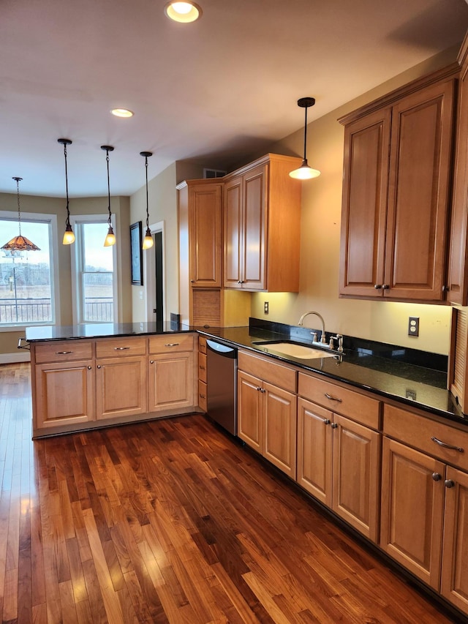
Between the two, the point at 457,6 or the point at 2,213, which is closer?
the point at 457,6

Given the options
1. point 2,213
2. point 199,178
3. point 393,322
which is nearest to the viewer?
point 393,322

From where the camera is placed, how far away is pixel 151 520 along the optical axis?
2355 mm

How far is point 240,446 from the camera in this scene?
11.1 feet

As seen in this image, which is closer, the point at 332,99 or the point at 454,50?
the point at 454,50

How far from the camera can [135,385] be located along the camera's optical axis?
12.6 ft

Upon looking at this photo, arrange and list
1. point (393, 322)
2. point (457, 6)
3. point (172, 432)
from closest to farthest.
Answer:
point (457, 6), point (393, 322), point (172, 432)

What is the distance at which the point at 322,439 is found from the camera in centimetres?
232

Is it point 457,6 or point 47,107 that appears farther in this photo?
point 47,107

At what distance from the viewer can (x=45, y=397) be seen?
3.49 meters

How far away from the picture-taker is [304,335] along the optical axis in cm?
348

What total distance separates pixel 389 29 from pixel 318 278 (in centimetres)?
173

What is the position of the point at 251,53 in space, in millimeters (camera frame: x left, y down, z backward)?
(-102, -1479, -2285)

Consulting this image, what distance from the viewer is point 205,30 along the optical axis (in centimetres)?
206

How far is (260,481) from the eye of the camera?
9.18 feet

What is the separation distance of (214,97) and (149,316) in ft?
11.7

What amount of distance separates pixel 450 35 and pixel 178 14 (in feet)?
4.70

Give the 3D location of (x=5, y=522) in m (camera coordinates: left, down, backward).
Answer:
(1.33, 1.23, -2.33)

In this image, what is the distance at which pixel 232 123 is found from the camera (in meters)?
3.41

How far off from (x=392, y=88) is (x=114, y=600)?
3.24 m

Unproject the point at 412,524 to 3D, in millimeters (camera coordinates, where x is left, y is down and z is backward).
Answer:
(-793, 943, -1773)

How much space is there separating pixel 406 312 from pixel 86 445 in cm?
277

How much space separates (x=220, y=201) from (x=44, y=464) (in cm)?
284
